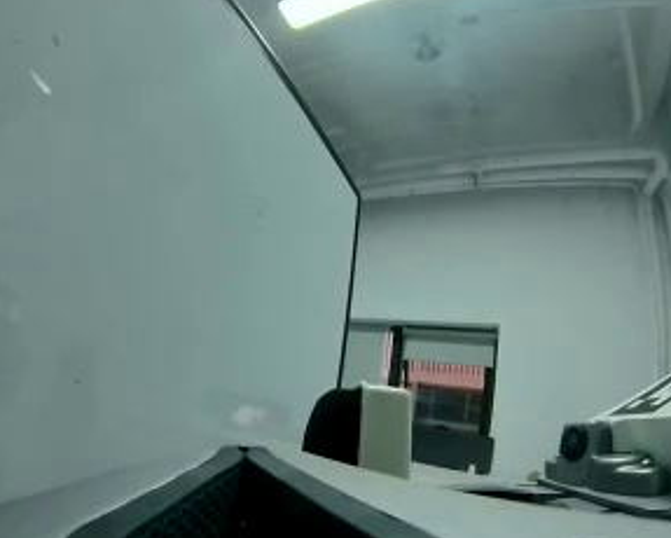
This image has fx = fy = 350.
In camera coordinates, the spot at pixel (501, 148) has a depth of 2.58m.
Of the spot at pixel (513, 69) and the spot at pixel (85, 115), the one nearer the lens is the spot at pixel (85, 115).
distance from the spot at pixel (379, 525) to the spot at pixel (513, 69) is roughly 2.56m
